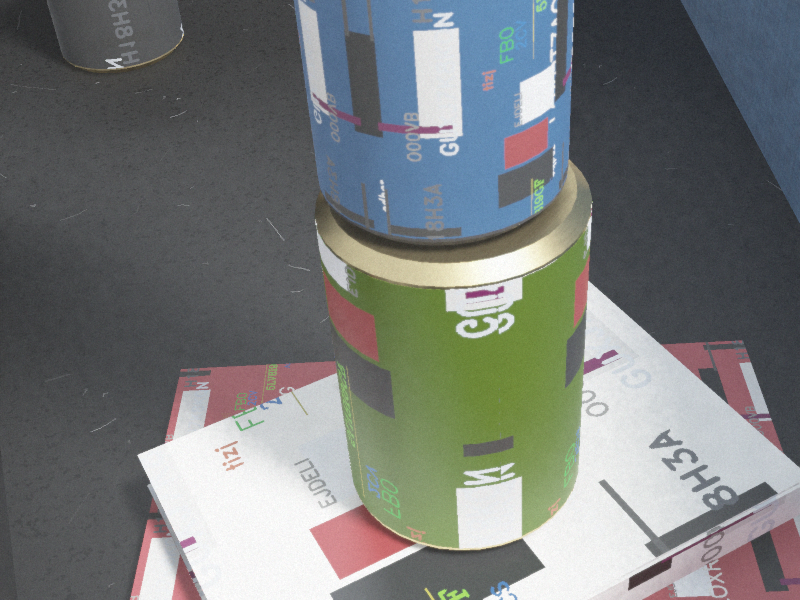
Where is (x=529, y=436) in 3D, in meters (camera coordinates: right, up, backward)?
(0.036, -0.038, -0.309)

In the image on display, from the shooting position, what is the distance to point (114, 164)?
22.64 inches

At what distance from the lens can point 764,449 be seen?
1.184ft

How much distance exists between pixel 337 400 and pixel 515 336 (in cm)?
12.4

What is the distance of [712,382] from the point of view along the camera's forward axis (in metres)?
0.41

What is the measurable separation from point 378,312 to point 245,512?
0.354 feet

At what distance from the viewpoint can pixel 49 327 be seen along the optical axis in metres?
0.48

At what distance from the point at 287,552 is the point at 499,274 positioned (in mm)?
126

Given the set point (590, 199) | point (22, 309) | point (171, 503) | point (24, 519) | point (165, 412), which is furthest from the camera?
point (22, 309)

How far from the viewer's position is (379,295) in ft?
0.91

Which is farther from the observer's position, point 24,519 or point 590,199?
point 24,519

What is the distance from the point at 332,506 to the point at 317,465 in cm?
1.9

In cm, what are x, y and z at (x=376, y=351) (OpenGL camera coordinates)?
(-0.6, -1.4, -29.1)

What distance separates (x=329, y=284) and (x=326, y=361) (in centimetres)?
15.4

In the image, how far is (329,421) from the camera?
0.38m

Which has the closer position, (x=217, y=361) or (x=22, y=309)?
(x=217, y=361)

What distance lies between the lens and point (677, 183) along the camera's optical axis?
527 millimetres

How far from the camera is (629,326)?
412 mm

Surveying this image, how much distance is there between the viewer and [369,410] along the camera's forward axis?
31.0 centimetres

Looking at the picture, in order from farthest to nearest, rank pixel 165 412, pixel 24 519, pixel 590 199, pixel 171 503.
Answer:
pixel 165 412, pixel 24 519, pixel 171 503, pixel 590 199

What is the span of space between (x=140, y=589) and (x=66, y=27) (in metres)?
0.39

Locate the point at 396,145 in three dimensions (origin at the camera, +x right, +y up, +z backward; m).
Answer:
(-0.001, 0.035, -0.253)

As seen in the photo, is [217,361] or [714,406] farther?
[217,361]
